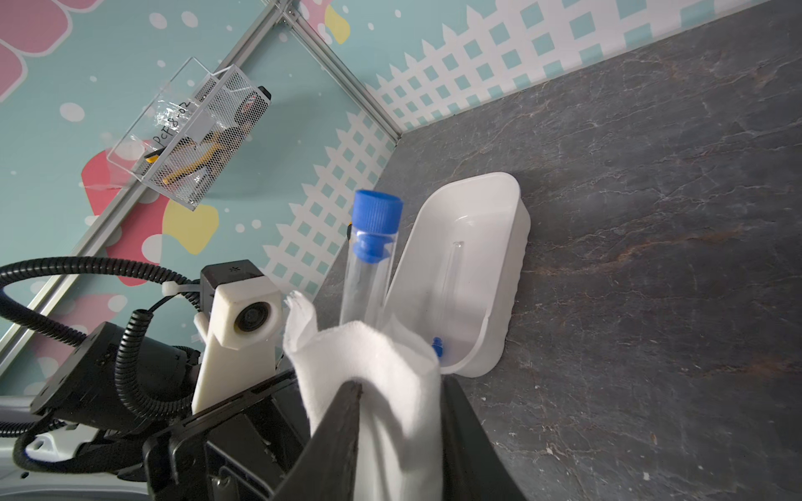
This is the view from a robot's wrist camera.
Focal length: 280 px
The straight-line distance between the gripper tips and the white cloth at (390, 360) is 1 inch.
